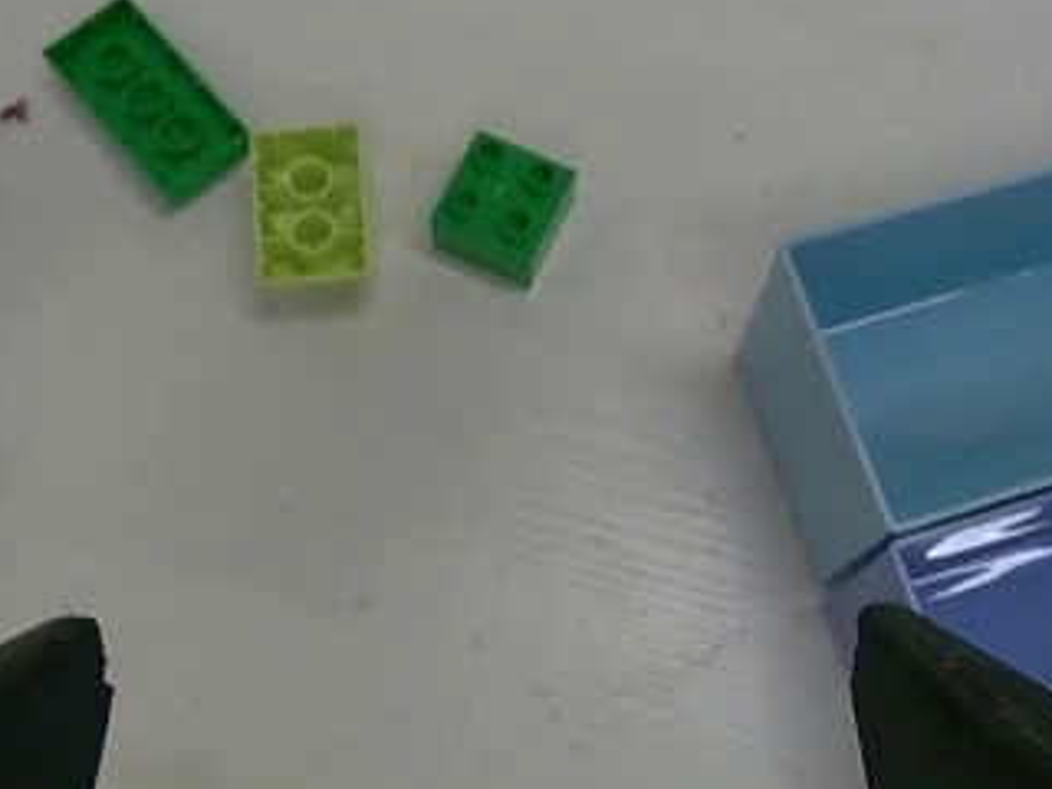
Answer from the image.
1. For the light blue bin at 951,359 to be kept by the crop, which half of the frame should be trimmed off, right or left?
Left.
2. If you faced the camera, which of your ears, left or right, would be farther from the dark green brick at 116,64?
Left.
